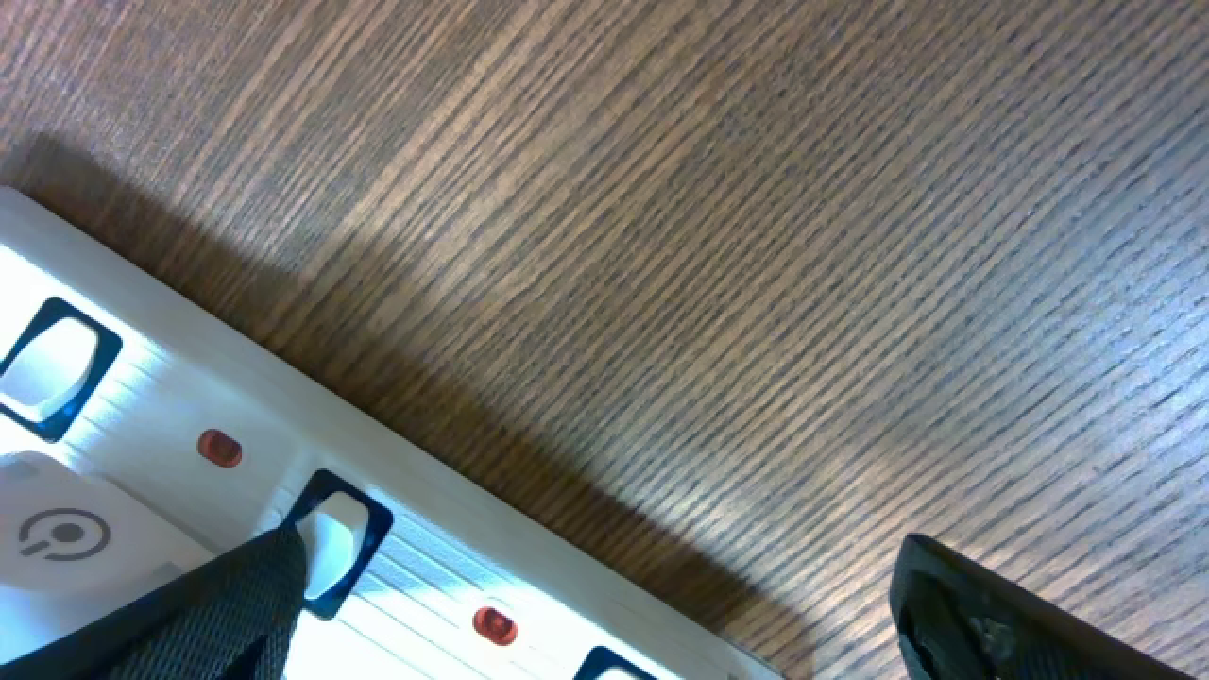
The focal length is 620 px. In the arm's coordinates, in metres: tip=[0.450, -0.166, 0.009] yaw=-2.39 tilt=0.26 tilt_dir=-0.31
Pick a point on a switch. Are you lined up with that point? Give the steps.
Switch: at (44, 376)
Spot straight below the gripper: (613, 498)
Offset right in the image ≈ -0.094 m
Offset up in the image ≈ 0.026 m
Image right, in the arm's axes = (cos(yaw), sin(yaw)) = (cos(-2.39), sin(-2.39)) = (-0.731, -0.683)
Image up, in the arm's axes = (-sin(yaw), cos(yaw)) = (0.683, -0.731)
Move = offset right × image right + offset up × image up = -0.094 × (-0.731, -0.683) + 0.026 × (0.683, -0.731) = (0.086, 0.045) m
Target = tip + move = (0.450, -0.166) + (0.086, 0.045) = (0.536, -0.121) m
Distance to move = √(0.086² + 0.045²) = 0.097 m
Lined up (within 0.02 m)? 0.097 ≥ 0.02, so no
